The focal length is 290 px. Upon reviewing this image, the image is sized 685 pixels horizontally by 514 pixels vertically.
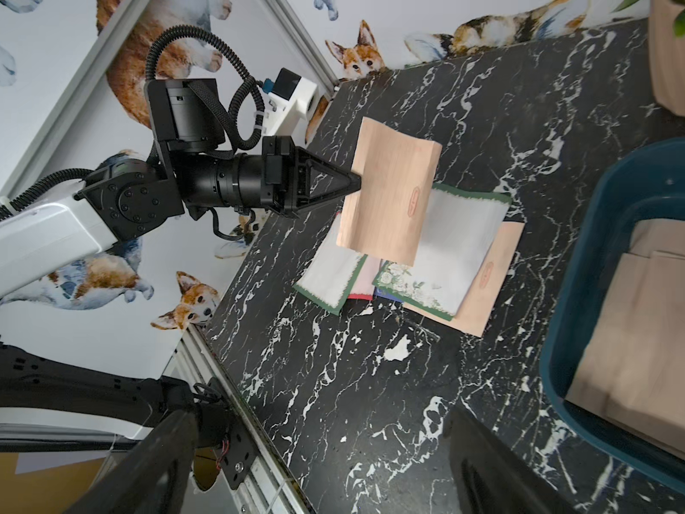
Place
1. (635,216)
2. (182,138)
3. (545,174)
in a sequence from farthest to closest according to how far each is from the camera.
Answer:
1. (545,174)
2. (635,216)
3. (182,138)

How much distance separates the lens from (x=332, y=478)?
1.209 feet

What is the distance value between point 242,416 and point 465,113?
61.2cm

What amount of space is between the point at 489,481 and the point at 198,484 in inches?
23.74

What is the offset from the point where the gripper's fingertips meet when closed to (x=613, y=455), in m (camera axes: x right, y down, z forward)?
(0.187, 0.072, 0.110)

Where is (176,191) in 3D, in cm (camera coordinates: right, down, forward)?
(-16.9, -6.2, 28.0)

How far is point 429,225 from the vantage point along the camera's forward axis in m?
0.420

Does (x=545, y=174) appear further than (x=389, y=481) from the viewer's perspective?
Yes

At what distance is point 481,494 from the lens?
0.083 meters

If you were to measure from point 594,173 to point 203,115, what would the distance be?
16.79 inches

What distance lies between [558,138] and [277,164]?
353mm

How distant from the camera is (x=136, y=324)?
2.129 feet

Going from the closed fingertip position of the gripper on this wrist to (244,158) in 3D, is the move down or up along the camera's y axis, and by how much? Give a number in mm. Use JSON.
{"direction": "up", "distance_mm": 152}

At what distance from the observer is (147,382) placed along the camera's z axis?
1.364 ft

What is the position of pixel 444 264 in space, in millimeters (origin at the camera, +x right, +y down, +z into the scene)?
(132, 10, 390)

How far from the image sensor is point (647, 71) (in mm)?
358

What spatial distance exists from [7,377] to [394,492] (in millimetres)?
431

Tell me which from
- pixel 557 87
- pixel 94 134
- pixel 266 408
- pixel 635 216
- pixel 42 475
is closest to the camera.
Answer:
pixel 635 216

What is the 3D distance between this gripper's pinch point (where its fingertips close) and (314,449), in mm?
366

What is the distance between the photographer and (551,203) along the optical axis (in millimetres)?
356

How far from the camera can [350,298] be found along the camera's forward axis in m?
0.468

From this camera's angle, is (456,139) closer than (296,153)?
No

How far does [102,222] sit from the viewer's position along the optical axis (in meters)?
0.257

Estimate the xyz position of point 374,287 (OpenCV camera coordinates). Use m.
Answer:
(0.046, 0.044, 0.440)

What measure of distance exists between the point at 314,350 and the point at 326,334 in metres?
0.032

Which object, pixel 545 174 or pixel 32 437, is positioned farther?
pixel 32 437

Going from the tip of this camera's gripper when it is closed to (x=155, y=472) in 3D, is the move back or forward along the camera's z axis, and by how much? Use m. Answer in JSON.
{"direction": "back", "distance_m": 0.028}
